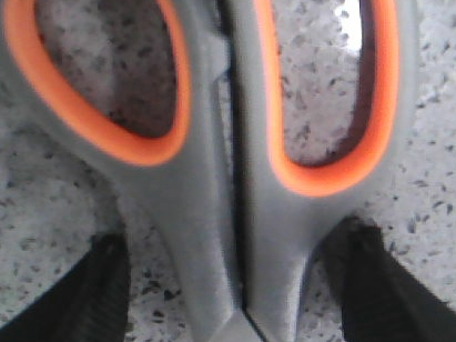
- Where is the scissors at [216, 100] left-right relative to the gripper fingers, and how far?
- Left by 0.4 cm
